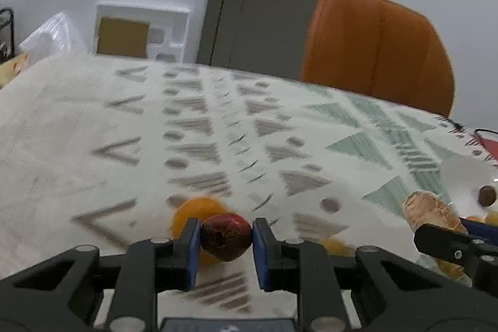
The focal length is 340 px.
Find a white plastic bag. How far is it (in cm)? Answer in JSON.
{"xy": [56, 36], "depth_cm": 132.7}
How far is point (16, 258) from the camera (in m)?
0.172
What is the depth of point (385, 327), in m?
0.055
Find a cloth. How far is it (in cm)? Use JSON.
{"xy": [89, 150], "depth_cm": 27.5}
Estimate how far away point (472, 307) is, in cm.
5.5
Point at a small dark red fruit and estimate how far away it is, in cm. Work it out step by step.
Position in the image: (225, 233)
Opposite edges: (224, 213), (228, 261)
Apparent size = sqrt((228 - 224)^2 + (261 - 213)^2) = 48 px
True size: about 2.1 cm
Distance from the camera = focal length * true size / apparent size = 340 * 2.1 / 48 = 14.9 cm
